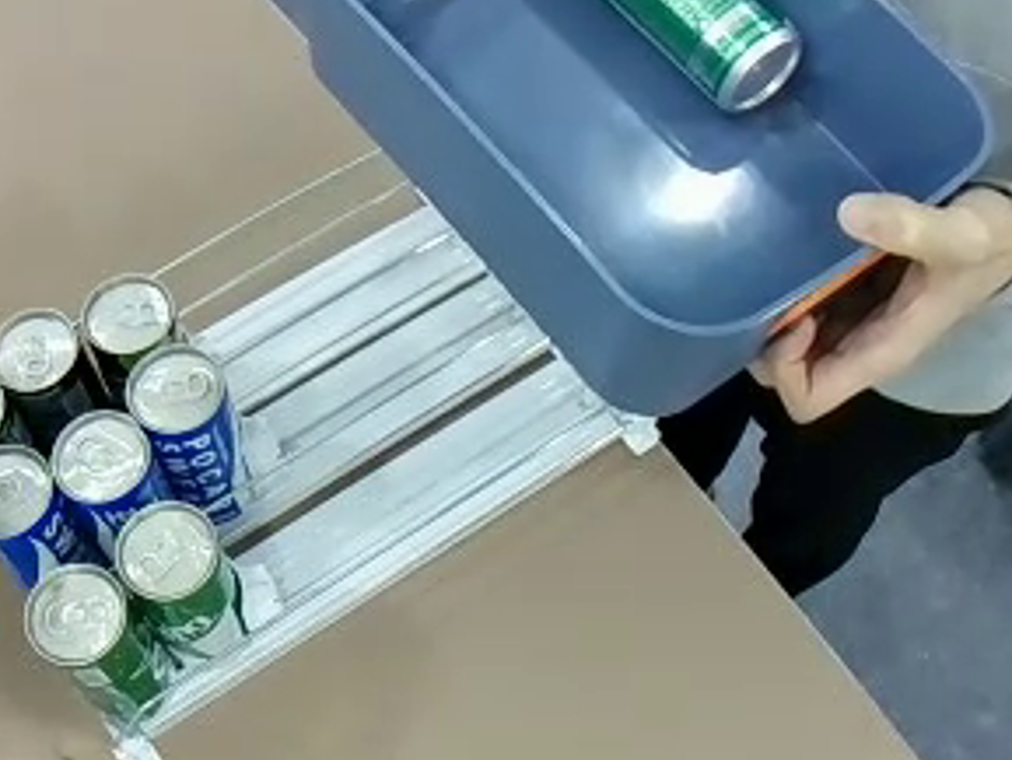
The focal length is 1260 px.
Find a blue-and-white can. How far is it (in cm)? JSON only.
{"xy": [173, 390], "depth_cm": 63.6}
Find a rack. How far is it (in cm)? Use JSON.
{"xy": [407, 408], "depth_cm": 78.4}
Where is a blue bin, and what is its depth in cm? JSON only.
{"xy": [656, 225], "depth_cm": 58.5}
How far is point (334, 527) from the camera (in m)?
0.76
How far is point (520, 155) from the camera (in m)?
0.59
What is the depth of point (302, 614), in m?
0.73
